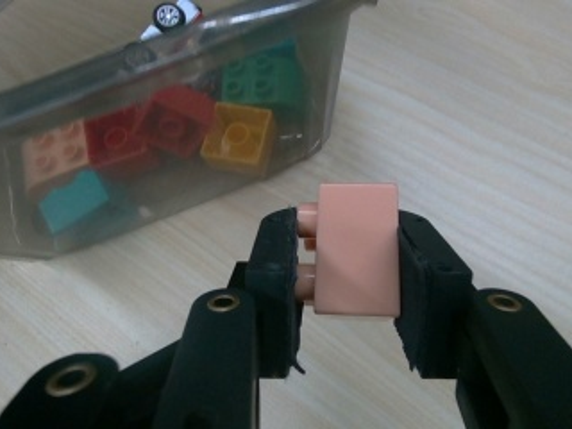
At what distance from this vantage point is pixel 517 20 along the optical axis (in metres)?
0.240

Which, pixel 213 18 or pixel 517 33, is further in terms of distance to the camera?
pixel 517 33

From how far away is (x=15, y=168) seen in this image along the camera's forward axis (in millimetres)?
129

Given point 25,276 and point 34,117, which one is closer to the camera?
point 34,117

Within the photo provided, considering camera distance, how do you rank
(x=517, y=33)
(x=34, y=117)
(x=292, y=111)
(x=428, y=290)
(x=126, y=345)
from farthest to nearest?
(x=517, y=33), (x=126, y=345), (x=292, y=111), (x=34, y=117), (x=428, y=290)

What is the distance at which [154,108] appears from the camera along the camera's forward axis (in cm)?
12.6

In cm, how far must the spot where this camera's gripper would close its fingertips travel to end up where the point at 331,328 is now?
10.2

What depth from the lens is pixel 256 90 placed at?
0.458 ft

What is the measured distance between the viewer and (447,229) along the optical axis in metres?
0.206

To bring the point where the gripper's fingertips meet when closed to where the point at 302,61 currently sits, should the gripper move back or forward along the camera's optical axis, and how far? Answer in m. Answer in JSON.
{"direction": "forward", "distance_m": 0.024}

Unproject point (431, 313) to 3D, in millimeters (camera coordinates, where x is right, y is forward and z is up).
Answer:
(28, 73, -19)

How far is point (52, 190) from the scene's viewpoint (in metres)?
0.152

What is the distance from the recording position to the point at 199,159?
0.564 ft

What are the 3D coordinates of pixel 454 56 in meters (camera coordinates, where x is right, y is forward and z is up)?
(0.106, 0.237, 0.100)

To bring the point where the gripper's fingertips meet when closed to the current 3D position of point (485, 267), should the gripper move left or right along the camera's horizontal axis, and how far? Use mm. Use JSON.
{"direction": "right", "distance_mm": 89}

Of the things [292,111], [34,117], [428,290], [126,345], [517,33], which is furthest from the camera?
[517,33]

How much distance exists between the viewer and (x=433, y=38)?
243 mm

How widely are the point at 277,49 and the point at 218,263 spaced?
127 millimetres

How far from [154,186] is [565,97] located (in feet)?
0.776

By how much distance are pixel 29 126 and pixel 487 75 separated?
23.7cm

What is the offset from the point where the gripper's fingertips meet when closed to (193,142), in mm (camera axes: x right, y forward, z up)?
(-52, 44, 35)

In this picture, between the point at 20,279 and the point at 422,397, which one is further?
the point at 20,279

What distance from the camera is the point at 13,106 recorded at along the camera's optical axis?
0.329 feet

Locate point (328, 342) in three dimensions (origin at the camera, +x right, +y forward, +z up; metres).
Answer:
(0.022, 0.197, -0.065)

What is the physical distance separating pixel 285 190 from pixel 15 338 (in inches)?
6.61

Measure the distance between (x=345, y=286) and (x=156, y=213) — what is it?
6.06 inches

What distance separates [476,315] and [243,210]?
0.554ft
